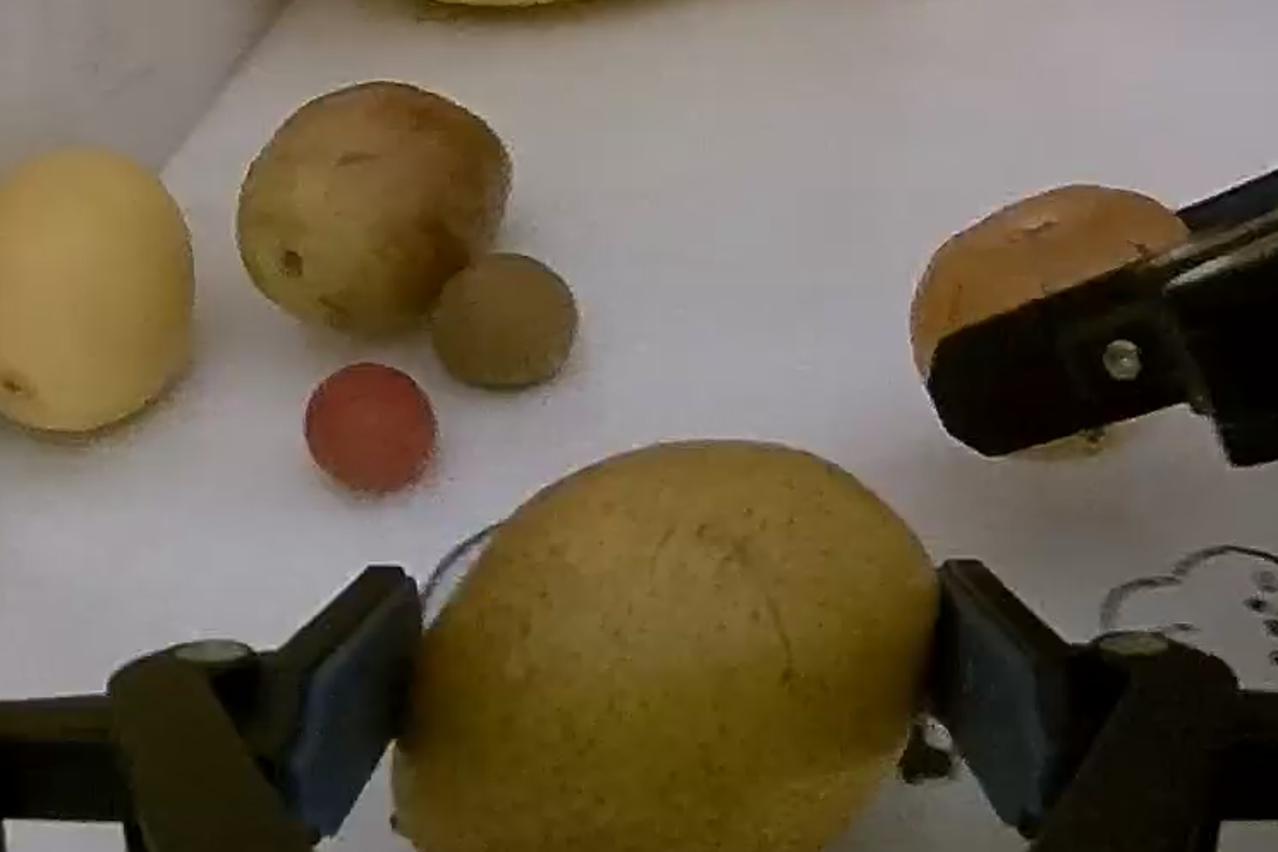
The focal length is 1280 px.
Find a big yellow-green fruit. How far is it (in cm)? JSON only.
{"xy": [663, 682], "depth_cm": 12.0}
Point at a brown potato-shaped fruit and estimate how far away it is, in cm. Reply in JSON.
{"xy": [378, 186], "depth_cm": 24.3}
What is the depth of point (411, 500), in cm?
22.9
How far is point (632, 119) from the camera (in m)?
0.35
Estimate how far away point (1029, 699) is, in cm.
10.5
